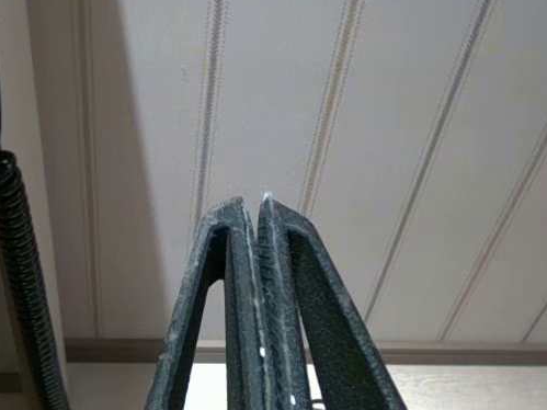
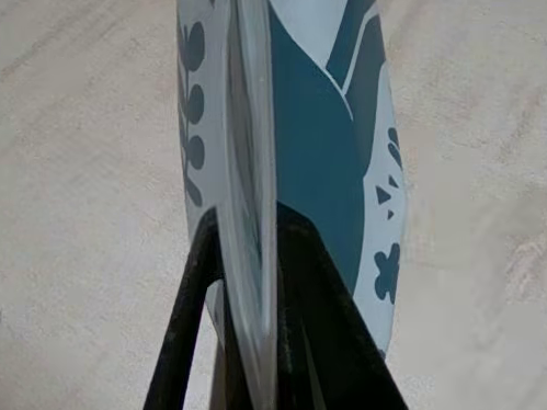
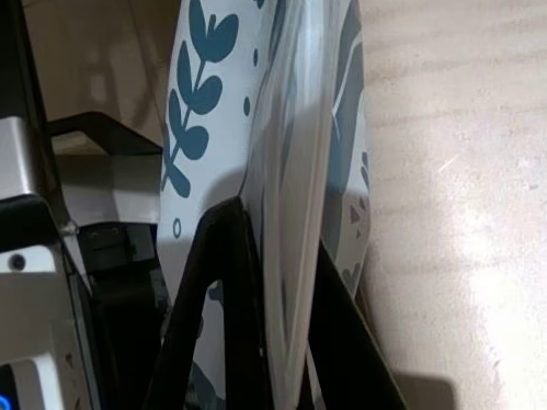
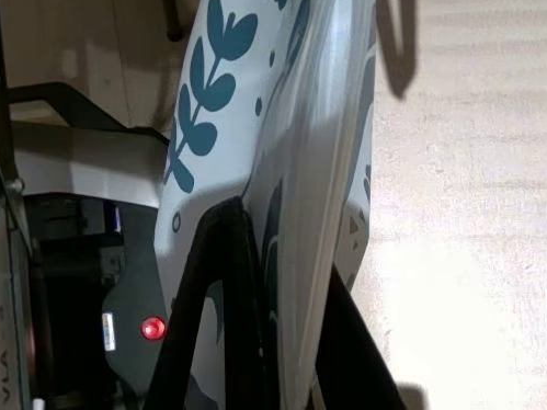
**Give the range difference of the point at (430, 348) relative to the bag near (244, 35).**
Close to 131 mm.

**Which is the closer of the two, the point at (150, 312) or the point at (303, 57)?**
The point at (303, 57) is nearer the lens.

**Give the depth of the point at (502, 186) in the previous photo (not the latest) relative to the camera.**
It's about 253 mm away.

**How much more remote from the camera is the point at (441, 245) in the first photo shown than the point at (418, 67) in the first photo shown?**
Just about 205 mm.

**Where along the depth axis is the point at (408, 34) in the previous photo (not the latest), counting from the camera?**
The point at (408, 34) in the previous photo (not the latest) sits about 263 mm away.

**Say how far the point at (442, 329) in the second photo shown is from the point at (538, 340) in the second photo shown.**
Looks like 21 mm.

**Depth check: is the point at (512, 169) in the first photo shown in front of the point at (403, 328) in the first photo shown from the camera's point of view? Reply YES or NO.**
YES

